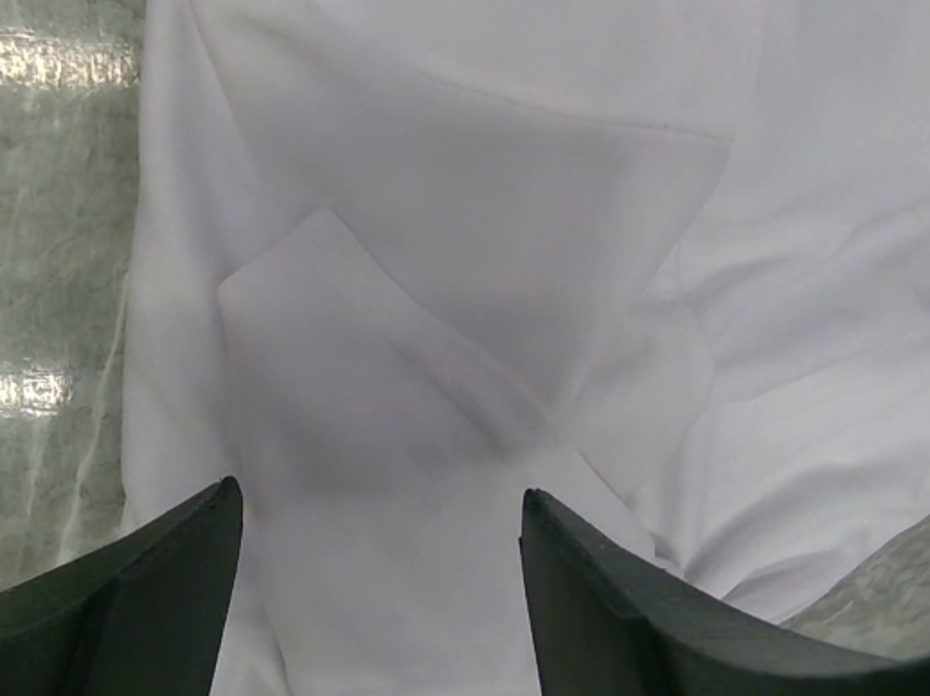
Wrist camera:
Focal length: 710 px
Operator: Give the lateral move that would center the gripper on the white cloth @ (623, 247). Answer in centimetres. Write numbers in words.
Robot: Right seven centimetres.
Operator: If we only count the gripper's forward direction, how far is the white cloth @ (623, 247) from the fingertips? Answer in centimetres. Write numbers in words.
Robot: Ten centimetres.
